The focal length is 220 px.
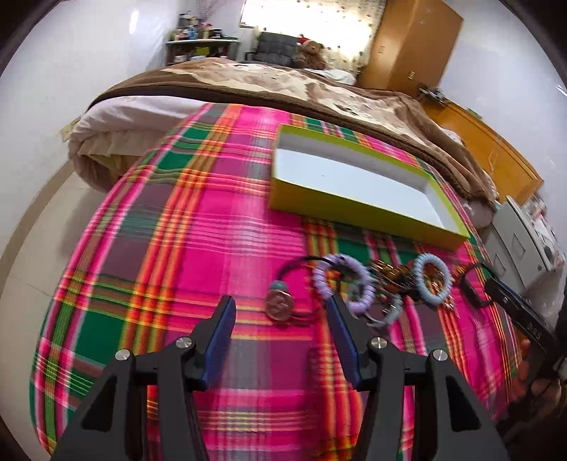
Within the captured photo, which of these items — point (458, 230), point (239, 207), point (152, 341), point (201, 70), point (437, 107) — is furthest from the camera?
point (437, 107)

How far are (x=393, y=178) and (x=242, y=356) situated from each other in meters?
0.34

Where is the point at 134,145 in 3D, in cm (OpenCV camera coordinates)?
(-40.3, -27.2, 45.7)

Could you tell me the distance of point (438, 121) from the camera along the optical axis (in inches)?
49.79

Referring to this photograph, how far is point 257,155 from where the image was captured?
0.26m

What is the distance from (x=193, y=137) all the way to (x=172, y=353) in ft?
0.93

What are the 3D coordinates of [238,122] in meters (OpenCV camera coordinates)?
(-0.070, -0.203, 0.320)

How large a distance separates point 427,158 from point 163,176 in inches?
28.61

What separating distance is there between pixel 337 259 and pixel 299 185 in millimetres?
69

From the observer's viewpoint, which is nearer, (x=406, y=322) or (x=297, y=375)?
(x=297, y=375)

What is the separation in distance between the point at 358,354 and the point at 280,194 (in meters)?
0.15

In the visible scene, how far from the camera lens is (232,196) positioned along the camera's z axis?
0.667 feet

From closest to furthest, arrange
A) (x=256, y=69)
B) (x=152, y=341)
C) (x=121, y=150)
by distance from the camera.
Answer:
(x=152, y=341)
(x=121, y=150)
(x=256, y=69)

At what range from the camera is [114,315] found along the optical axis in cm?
10.9

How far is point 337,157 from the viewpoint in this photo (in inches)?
11.95

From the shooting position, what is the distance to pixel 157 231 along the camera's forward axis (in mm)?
159

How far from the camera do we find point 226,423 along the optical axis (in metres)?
0.09

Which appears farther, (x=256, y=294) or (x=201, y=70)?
(x=201, y=70)

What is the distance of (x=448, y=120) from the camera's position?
46.08 inches

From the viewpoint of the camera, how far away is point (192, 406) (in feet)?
0.16

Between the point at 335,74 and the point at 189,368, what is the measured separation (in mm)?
2658

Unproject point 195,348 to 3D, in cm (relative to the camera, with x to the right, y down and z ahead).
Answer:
(-3.2, 4.0, 7.2)
